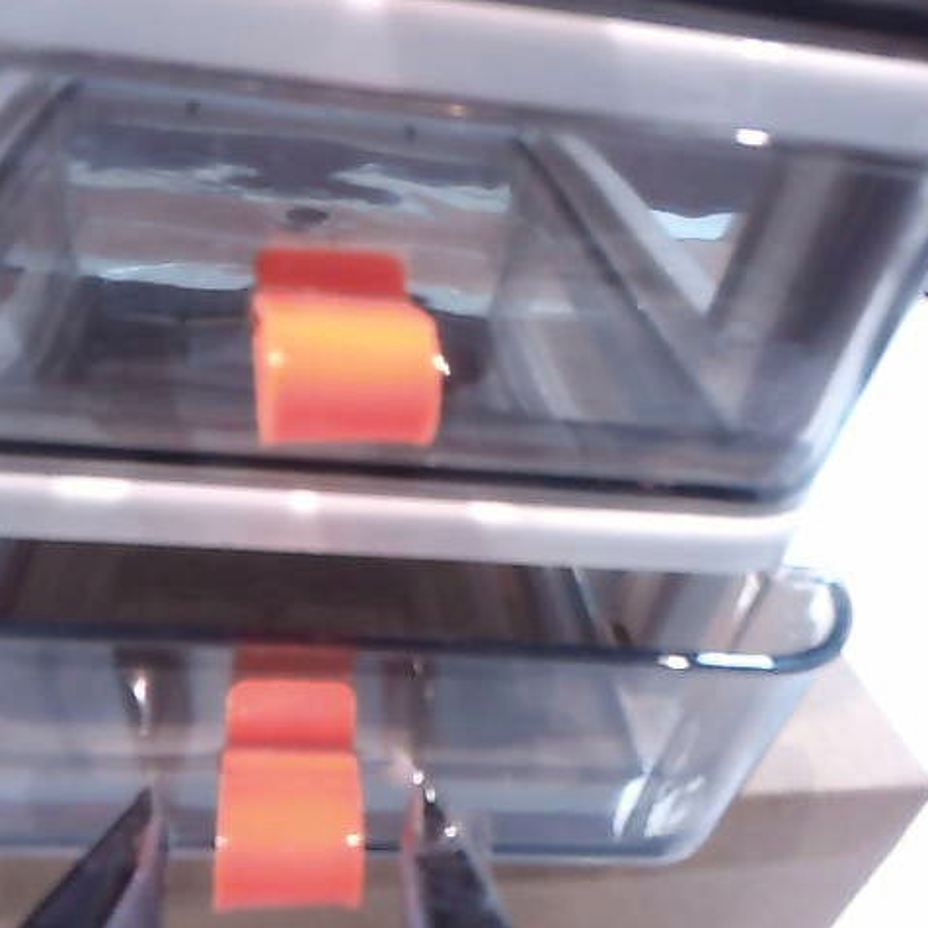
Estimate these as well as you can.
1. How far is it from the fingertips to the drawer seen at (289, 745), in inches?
0.7in.
